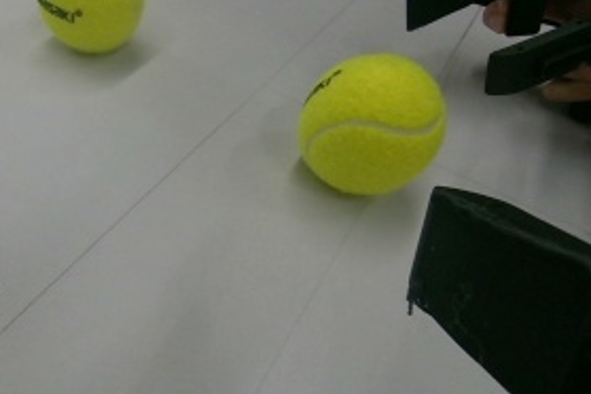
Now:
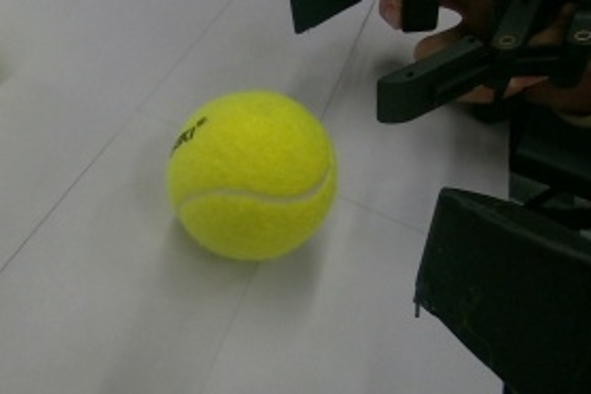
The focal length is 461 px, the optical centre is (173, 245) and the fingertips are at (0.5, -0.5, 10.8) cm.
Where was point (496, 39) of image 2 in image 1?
out of view
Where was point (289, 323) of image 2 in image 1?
[393, 249]
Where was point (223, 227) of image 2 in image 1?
[349, 154]
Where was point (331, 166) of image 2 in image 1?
[443, 114]
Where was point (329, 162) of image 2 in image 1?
[441, 109]
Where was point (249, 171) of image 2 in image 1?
[377, 106]
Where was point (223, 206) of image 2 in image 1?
[352, 135]
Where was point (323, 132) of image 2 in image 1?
[437, 88]
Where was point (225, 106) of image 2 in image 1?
[357, 61]
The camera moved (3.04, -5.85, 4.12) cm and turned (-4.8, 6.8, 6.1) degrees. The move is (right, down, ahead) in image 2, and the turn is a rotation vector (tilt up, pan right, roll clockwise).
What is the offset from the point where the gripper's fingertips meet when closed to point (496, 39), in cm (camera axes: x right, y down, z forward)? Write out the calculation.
In image 1: out of view, so can't triangulate
Depth by eye: about 18.2 cm
Right of the camera: about 12.9 cm
Down from the camera: about -8.3 cm
Offset = (right, down, depth) - fingertips = (12.9, -8.3, 18.2) - (0.5, -0.5, 10.8) = (12.4, -7.8, 7.4) cm
If I closed now, would that point be between the fingertips? no
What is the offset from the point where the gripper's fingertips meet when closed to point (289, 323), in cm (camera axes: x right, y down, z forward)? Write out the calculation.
In image 1: (393, 249)
Lens distortion: small
Without the rotation = (393, 249) rotated by (4.8, -6.8, -6.1) degrees = (327, 191)
Parallax in y = 191 - 323 = -132 px
Pixels from centre = 191 - 245 = -54 px
Depth = (focal length * move down - pixels from centre * move ahead) / parallax = (461 * (-5.85) - (-54) * 4.12) / (-132) = (-2696.85 - (-222.48)) / (-132) = -2474.37 / (-132) = 18.7 cm
Right of the camera = (x - centre x) * depth / focal length = (289 - 173) * 18.7 / 461 = 4.7 cm
Down from the camera = (y - centre y) * depth / focal length = (323 - 245) * 18.7 / 461 = 3.2 cm
Offset = (right, down, depth) - fingertips = (4.7, 3.2, 18.7) - (0.5, -0.5, 10.8) = (4.2, 3.7, 7.9) cm
If I closed now, would that point be between the fingertips? no
